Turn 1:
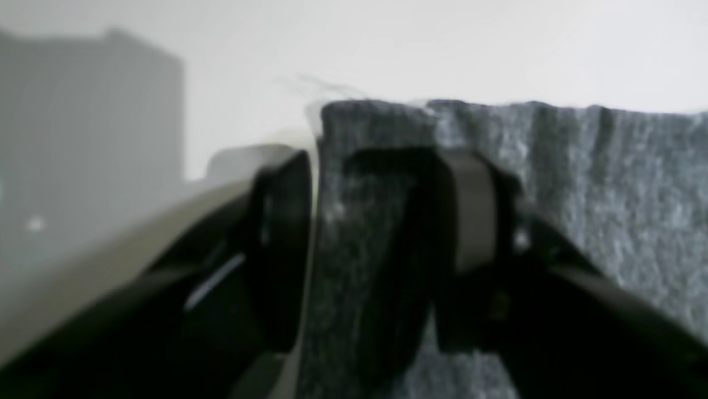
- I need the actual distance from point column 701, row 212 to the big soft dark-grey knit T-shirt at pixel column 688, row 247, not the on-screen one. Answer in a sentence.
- The segment joining point column 701, row 212 and the big soft dark-grey knit T-shirt at pixel column 688, row 247 has a length of 1.0 cm.
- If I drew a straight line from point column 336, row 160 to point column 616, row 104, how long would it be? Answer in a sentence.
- In the real scene, point column 336, row 160 and point column 616, row 104 are separated by 7.6 cm, point to point.
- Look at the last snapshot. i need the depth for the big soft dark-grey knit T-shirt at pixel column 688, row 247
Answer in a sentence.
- The big soft dark-grey knit T-shirt at pixel column 688, row 247 appears at a camera distance of 11.2 cm.
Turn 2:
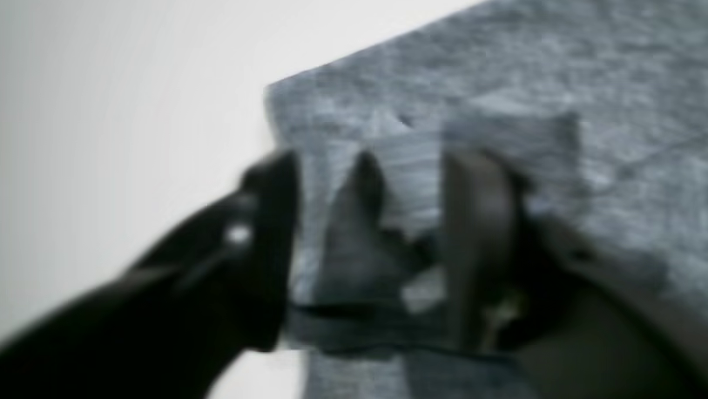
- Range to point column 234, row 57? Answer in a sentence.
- Point column 234, row 57 is at a depth of 23.9 cm.
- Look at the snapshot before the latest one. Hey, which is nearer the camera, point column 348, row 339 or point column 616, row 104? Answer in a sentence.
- Of point column 348, row 339 and point column 616, row 104, the one in front from the camera's view is point column 348, row 339.
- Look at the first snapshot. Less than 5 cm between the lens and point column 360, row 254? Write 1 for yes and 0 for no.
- 0
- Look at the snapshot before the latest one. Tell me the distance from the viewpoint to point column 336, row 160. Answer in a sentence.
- From where the picture was taken, point column 336, row 160 is about 10.4 cm away.
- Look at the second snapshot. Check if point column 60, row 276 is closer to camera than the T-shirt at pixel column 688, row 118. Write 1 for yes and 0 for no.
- 0
